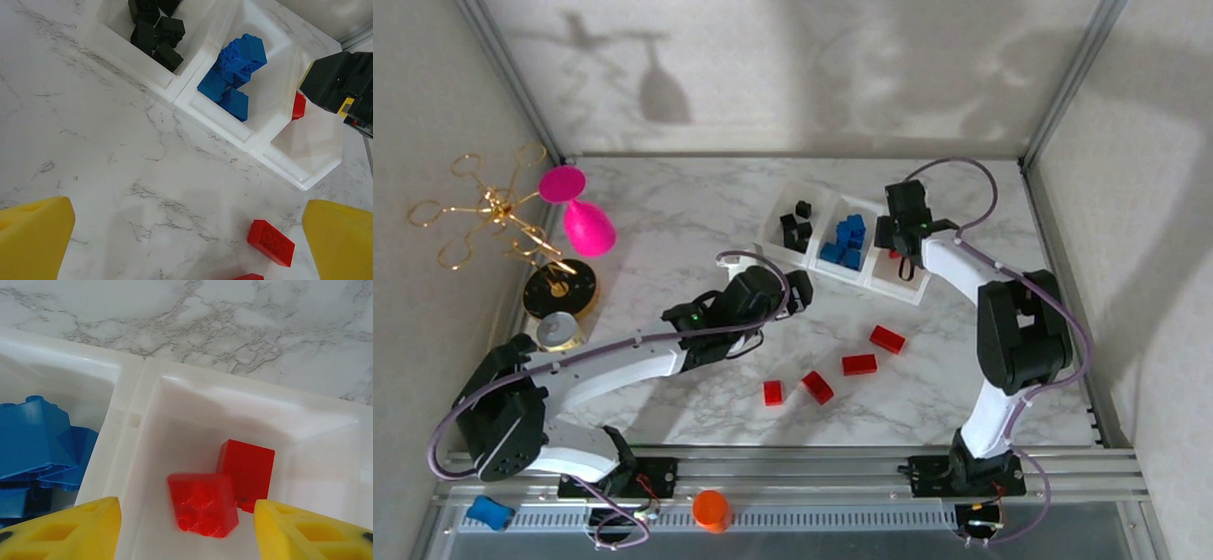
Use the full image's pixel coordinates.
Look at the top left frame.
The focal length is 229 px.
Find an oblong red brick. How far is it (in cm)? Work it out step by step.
Pixel: (271, 241)
Edge pixels: (251, 227), (292, 257)
Size in pixels = sqrt((292 - 251)**2 + (257 - 227)**2) = 51 px
Real size ~ 6.6 cm
Depth = focal length * real size / size in pixels = 229 * 6.6 / 51 = 29.6 cm
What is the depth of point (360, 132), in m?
0.247
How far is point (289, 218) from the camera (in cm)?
34.8
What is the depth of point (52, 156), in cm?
21.2
